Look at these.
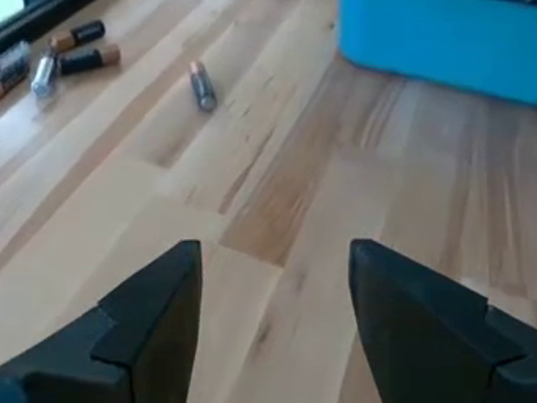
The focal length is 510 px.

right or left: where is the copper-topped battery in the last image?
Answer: left
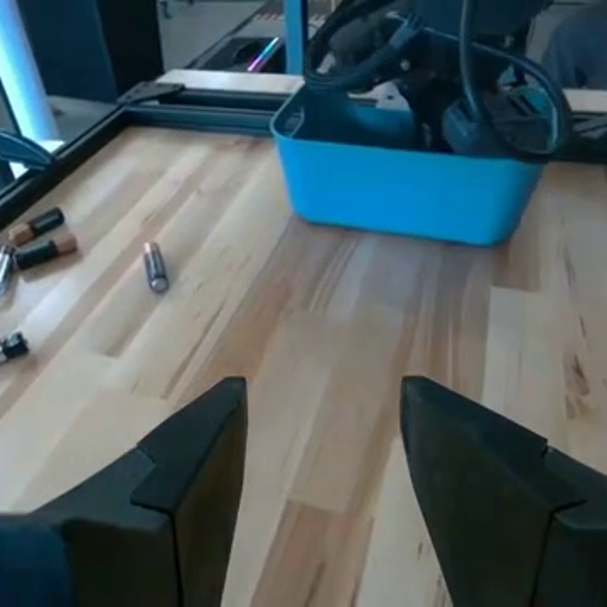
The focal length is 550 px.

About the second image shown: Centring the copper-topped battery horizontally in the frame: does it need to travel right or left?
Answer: right
